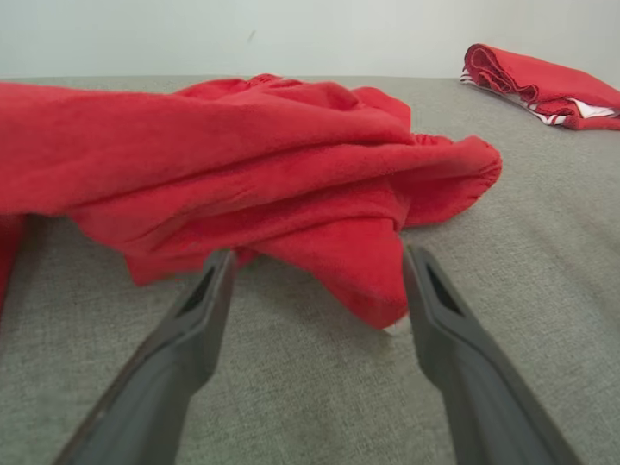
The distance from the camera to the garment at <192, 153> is 12.0 cm.
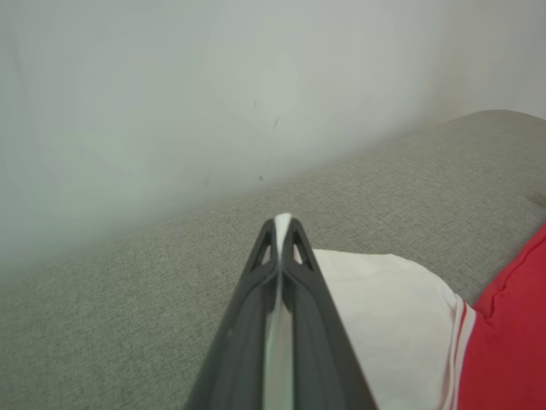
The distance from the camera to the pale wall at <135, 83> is 30.4 cm.
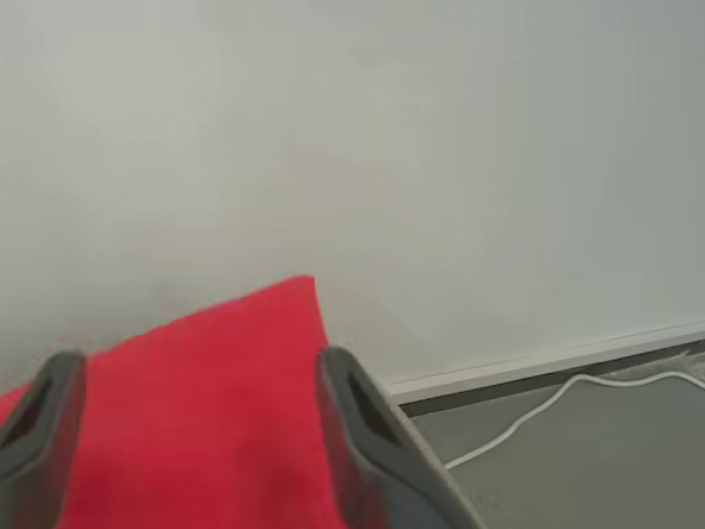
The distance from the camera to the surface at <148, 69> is 30.8 cm.
